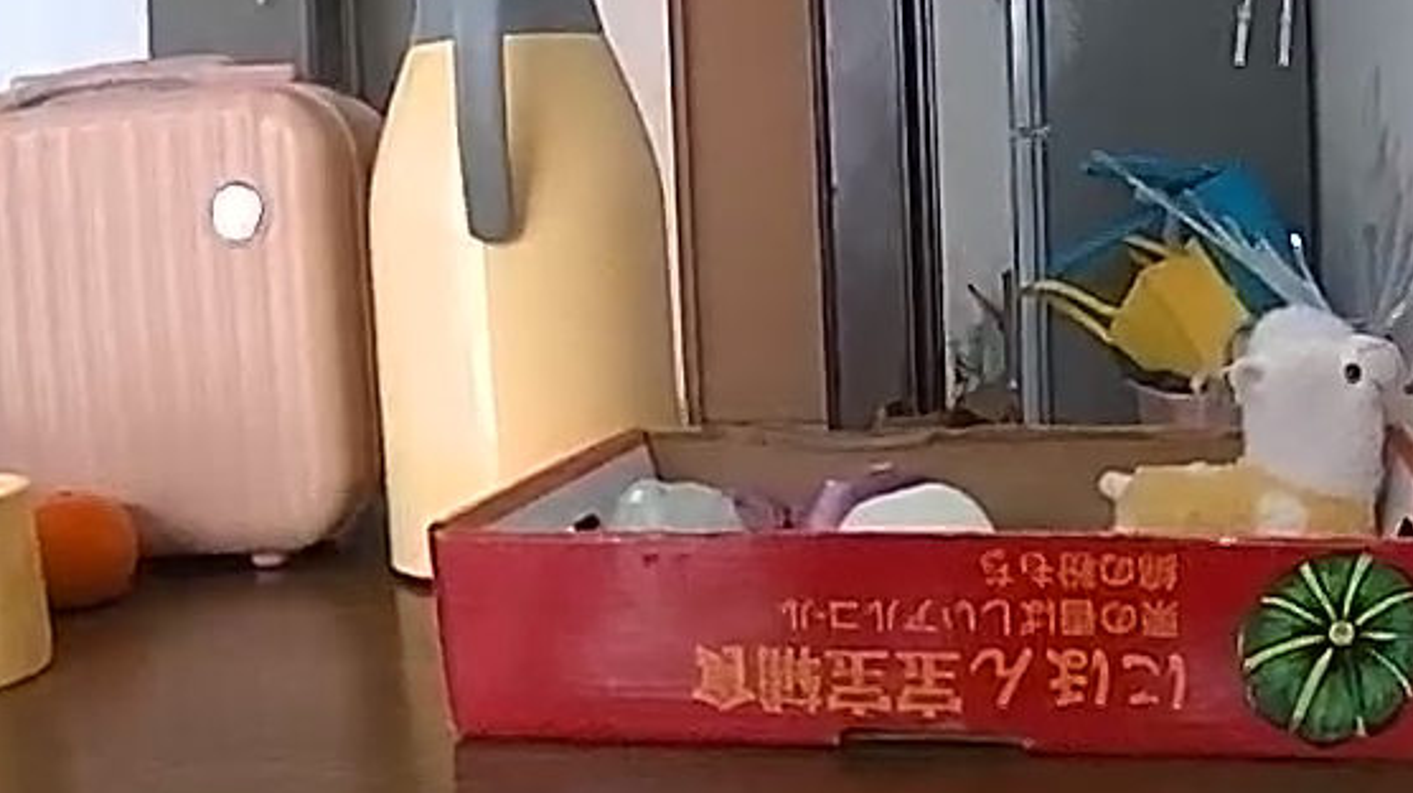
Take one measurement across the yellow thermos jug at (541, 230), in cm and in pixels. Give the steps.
Physical size ≈ 13.5 cm
Edges: (372, 241), (666, 223)
Size in the image = √((666 - 372)² + (241 - 223)²) = 295 px
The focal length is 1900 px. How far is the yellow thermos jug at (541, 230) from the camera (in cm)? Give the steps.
Distance from the camera = focal length · physical size / size in the image = 1900 · 13.5 / 295 = 86.9 cm
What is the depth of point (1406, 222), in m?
2.595
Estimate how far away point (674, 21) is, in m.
5.233
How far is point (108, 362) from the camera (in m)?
0.886
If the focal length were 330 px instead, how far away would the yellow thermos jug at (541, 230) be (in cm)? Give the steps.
Distance from the camera = focal length · physical size / size in the image = 330 · 13.5 / 295 = 15.1 cm
